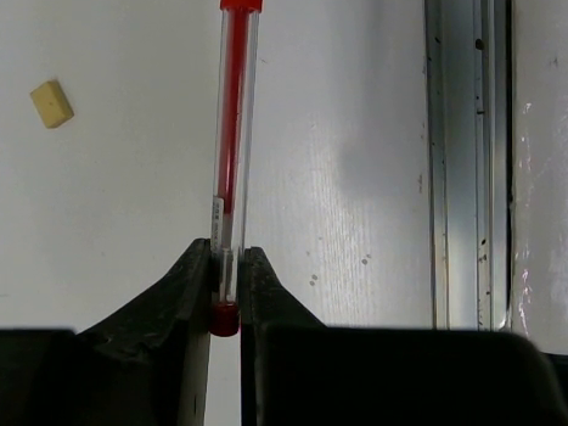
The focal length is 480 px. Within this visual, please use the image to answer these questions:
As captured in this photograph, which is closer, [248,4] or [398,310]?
[248,4]

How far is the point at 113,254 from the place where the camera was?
0.395 meters

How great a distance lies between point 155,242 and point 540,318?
28.4cm

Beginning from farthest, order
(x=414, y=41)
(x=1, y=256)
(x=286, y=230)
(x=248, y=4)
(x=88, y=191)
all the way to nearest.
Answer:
(x=1, y=256) → (x=88, y=191) → (x=286, y=230) → (x=414, y=41) → (x=248, y=4)

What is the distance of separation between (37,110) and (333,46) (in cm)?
25.0

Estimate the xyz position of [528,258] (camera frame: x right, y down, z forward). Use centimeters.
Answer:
(15.9, 3.0, 32.4)

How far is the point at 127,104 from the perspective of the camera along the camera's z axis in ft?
1.204

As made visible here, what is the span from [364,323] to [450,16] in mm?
220

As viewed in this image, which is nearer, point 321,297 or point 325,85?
point 325,85

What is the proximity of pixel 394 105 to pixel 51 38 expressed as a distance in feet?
0.903

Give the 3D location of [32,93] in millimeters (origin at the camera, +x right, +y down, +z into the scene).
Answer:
(-206, -98, 372)

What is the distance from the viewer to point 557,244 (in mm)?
318

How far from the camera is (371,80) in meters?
0.327

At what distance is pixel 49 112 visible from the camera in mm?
372

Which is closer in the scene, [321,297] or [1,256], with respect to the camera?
[321,297]

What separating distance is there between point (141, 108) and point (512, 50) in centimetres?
26.3

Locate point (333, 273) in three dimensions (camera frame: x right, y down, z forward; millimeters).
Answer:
(36, 44, 358)

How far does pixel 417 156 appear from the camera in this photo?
0.330m

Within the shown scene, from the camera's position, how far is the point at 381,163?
336mm

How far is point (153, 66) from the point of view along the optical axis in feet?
1.169

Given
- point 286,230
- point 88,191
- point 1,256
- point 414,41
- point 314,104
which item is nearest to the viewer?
point 414,41

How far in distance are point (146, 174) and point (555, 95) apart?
0.288 m

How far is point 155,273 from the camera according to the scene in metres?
0.390
